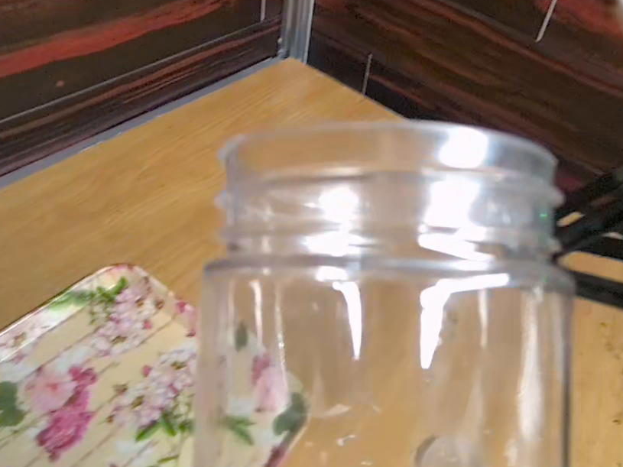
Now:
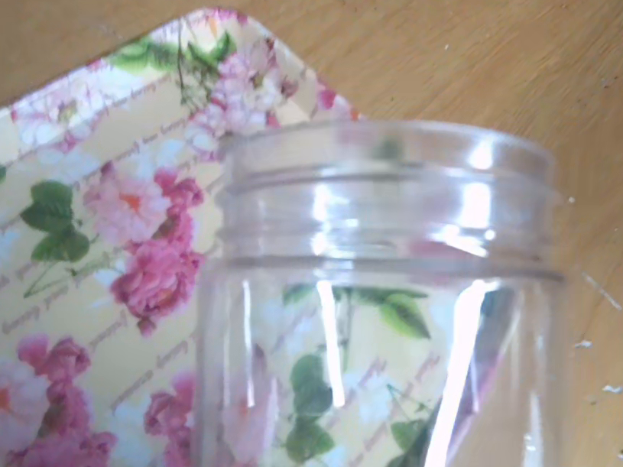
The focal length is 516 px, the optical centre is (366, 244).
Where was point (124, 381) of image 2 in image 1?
out of view
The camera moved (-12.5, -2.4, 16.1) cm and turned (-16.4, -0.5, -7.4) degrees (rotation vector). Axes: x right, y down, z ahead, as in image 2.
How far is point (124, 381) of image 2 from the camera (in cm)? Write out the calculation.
Match in image 1: out of view, so can't triangulate
Depth ≈ 17.8 cm
